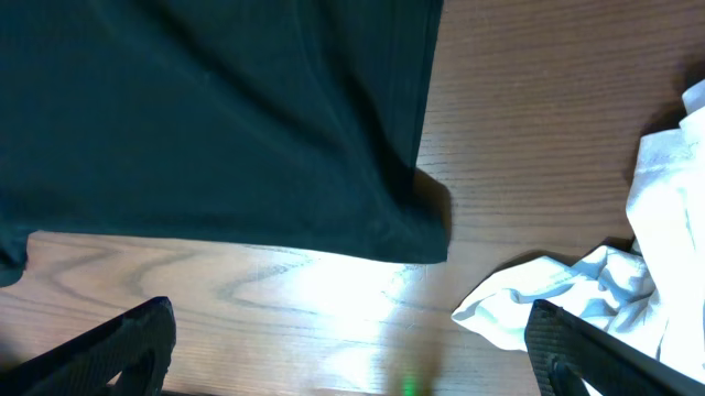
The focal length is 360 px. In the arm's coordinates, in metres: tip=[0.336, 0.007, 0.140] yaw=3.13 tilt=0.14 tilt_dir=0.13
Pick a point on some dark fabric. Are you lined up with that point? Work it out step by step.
Dark fabric: at (212, 120)
Going straight down, the gripper lands at: (384, 149)
Error right in the picture ≈ -0.118 m
Error up in the picture ≈ 0.014 m
Picture right, in the arm's axes = (cos(yaw), sin(yaw)) = (cos(3.13), sin(3.13)) = (-1.000, 0.012)
Picture up, in the arm's axes = (-sin(yaw), cos(yaw)) = (-0.012, -1.000)
Move = error right · picture right + error up · picture up = -0.118 · (-1.000, 0.012) + 0.014 · (-0.012, -1.000) = (0.118, -0.015) m
New position = tip + move = (0.336, 0.007) + (0.118, -0.015) = (0.454, -0.008) m
Length of the move = √(0.118² + (-0.015)²) = 0.119 m
Lined up (within 0.02 m)? 0.119 ≥ 0.02, so no
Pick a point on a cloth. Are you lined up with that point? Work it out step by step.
Cloth: at (632, 293)
Going straight down, the gripper lands at: (384, 149)
Error right in the picture ≈ 0.165 m
Error up in the picture ≈ -0.080 m
Picture right, in the arm's axes = (cos(yaw), sin(yaw)) = (cos(3.13), sin(3.13)) = (-1.000, 0.012)
Picture up, in the arm's axes = (-sin(yaw), cos(yaw)) = (-0.012, -1.000)
Move = error right · picture right + error up · picture up = 0.165 · (-1.000, 0.012) + (-0.080) · (-0.012, -1.000) = (-0.164, 0.082) m
New position = tip + move = (0.336, 0.007) + (-0.164, 0.082) = (0.172, 0.089) m
Length of the move = √((-0.164)² + 0.082²) = 0.183 m
Lined up (within 0.02 m)? 0.183 ≥ 0.02, so no
